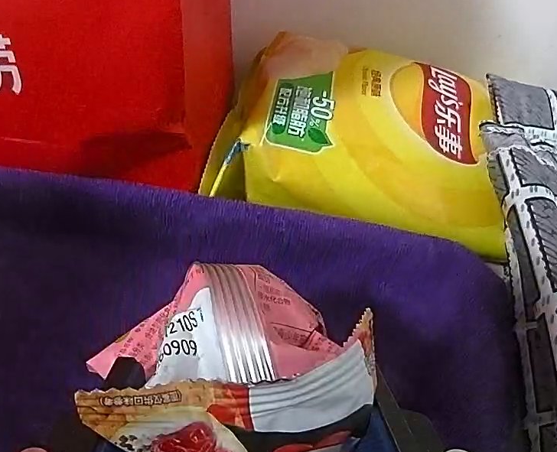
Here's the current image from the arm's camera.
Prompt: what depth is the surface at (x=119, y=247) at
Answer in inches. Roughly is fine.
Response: About 8 in.

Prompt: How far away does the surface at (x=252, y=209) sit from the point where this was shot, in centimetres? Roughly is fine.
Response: 18 cm from the camera.

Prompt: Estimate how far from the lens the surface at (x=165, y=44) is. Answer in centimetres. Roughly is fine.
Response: Roughly 14 cm.

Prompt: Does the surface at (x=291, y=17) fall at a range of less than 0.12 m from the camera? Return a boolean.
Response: False

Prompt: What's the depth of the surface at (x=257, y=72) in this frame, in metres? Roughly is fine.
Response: Roughly 0.23 m.

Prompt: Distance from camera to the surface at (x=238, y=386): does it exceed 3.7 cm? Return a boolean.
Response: True

